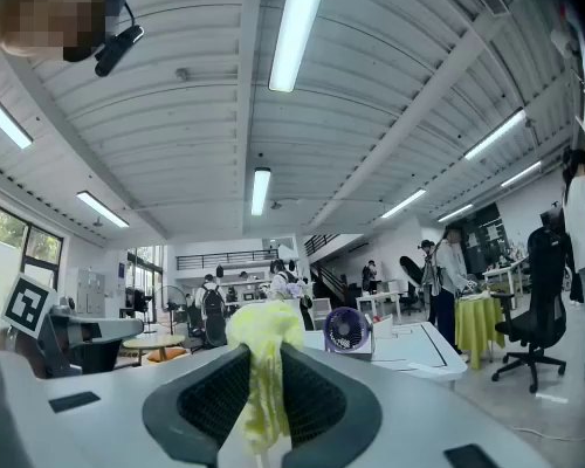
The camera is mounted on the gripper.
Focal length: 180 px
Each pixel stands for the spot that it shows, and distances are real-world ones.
Next, the distance between the spot at x=140, y=169 and the spot at x=392, y=341.
Around 3.08 meters.
Is the spot at x=200, y=205 nearer to the camera than the spot at x=140, y=169, or the other way round?
Closer: the spot at x=140, y=169
Depth check: which is nearer the camera, the spot at x=392, y=341 or the spot at x=132, y=117?
The spot at x=392, y=341 is nearer the lens.
Which of these is closer to the viewer: the spot at x=164, y=178 or the spot at x=356, y=152?
Going with the spot at x=164, y=178.
Please estimate how far the spot at x=132, y=117 lies from the spot at x=164, y=178.
I'd say 1.06 meters.
Along the viewing direction, how far away is the spot at x=383, y=198?
Depth: 4.01 meters.
